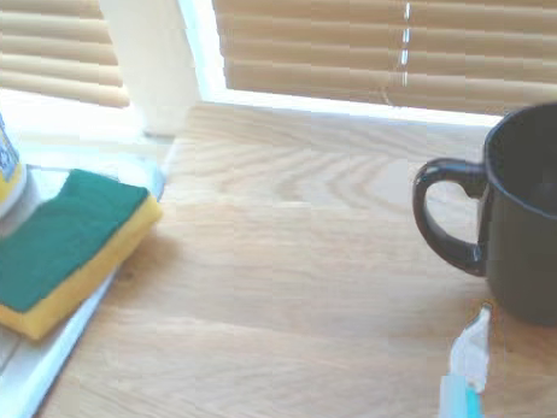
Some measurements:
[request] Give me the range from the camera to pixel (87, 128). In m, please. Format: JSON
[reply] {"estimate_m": 0.624}
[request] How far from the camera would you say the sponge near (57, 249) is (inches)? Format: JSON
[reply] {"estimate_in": 16.0}
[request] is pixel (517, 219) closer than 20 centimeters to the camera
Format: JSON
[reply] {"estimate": false}
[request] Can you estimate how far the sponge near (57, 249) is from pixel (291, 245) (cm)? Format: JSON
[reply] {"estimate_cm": 13.1}
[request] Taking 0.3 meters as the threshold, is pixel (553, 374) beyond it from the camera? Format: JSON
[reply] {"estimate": true}
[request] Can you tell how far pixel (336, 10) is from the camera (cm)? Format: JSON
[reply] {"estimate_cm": 54.5}
